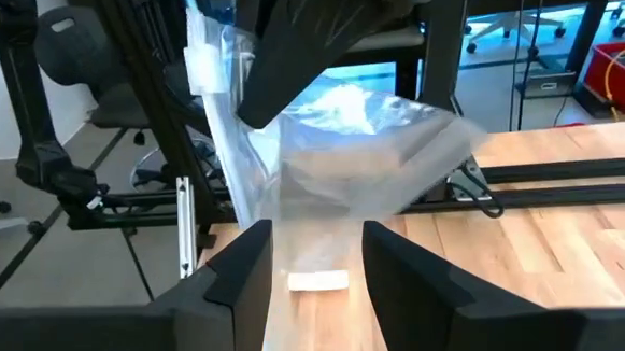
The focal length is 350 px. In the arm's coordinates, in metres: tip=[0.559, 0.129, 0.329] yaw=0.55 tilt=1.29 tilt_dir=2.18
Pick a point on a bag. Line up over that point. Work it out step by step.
Bag: at (345, 163)
Where the gripper would land: below the picture
Offset right in the picture ≈ 0.013 m
Offset up in the picture ≈ 0.048 m
Picture right, in the arm's axes = (cos(yaw), sin(yaw)) = (cos(0.55), sin(0.55)) = (0.853, 0.523)
Picture up, in the arm's axes = (-sin(yaw), cos(yaw)) = (-0.523, 0.853)
Move = offset right · picture right + offset up · picture up = 0.013 · (0.853, 0.523) + 0.048 · (-0.523, 0.853) = (-0.014, 0.048) m
Goal = tip + move = (0.559, 0.129) + (-0.014, 0.048) = (0.545, 0.177) m
Length of the move = √((-0.014)² + 0.048²) = 0.050 m
Lined up before moving (within 0.02 m)? 0.050 ≥ 0.02, so no
